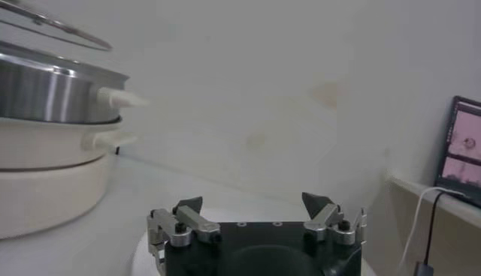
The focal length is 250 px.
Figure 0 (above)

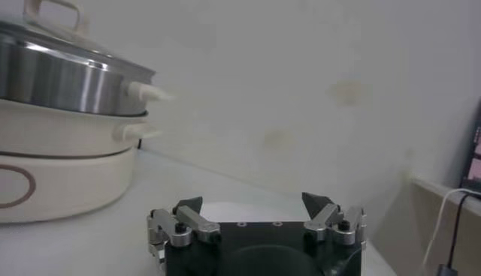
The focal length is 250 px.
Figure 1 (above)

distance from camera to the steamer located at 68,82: 0.276 m
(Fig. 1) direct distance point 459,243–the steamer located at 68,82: 0.718 m
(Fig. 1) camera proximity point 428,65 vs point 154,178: point 154,178
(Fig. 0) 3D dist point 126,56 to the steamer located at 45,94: 0.432 m
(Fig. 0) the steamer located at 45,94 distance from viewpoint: 0.271 m
